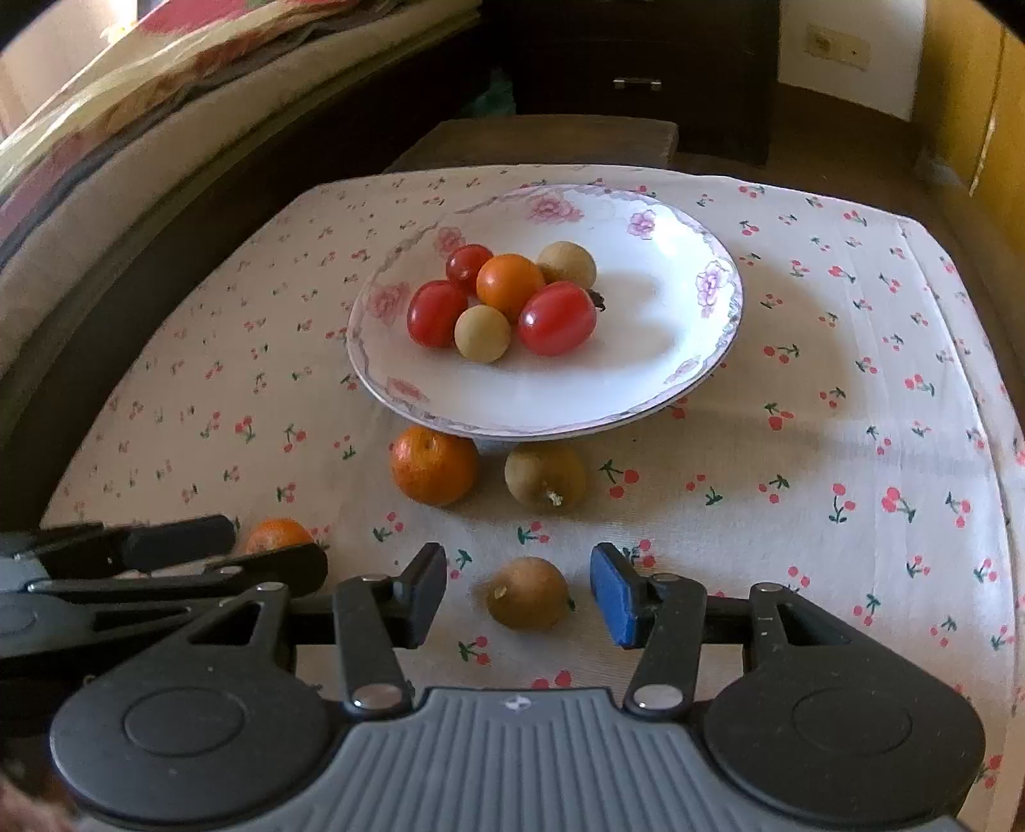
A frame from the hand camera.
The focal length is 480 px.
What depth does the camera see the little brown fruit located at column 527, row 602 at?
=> Estimated at 14.5 cm.
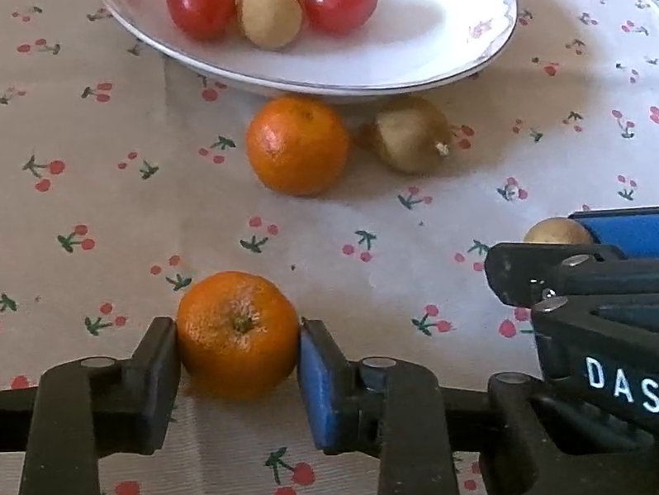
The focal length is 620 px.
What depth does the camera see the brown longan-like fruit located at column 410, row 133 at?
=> Estimated at 20.9 cm.
